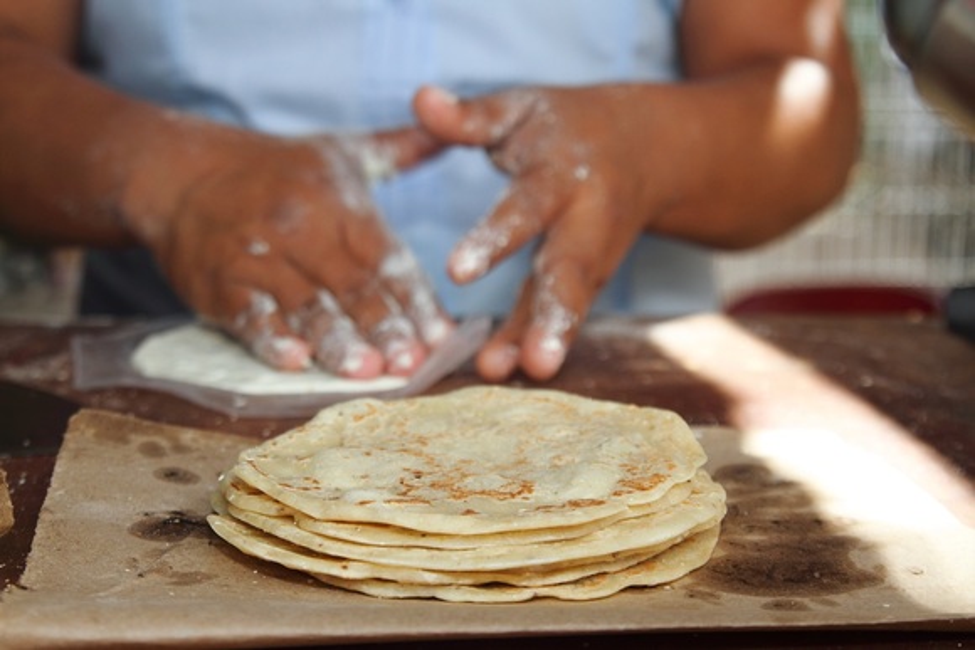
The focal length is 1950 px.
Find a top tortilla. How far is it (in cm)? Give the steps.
Pixel: (476, 461)
Opposite edges: (234, 467), (701, 454)
Span in pixels = √((701 − 234)² + (467 − 454)²) = 467 px
Actual span ≈ 16.1 cm
Depth = focal length × actual span / span in pixels = 1950 × 16.1 / 467 = 67.2 cm
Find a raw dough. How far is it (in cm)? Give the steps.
Pixel: (236, 365)
Opposite edges: (135, 351), (400, 385)
Span in pixels = √((400 − 135)² + (385 − 351)²) = 267 px
Actual span ≈ 11.5 cm
Depth = focal length × actual span / span in pixels = 1950 × 11.5 / 267 = 84.0 cm
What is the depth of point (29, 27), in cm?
97.7
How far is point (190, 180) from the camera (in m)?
0.871
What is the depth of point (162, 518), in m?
0.660
